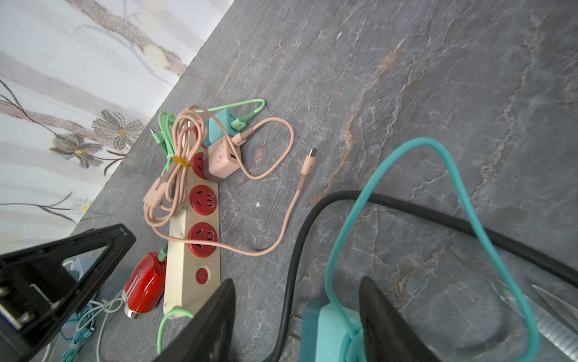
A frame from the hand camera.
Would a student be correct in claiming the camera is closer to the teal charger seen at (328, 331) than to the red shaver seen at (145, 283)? yes
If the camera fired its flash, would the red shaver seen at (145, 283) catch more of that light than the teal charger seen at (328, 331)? no
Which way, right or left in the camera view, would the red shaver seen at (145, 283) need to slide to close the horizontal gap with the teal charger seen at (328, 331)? right
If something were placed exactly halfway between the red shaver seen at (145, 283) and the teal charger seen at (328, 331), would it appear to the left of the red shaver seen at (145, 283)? no
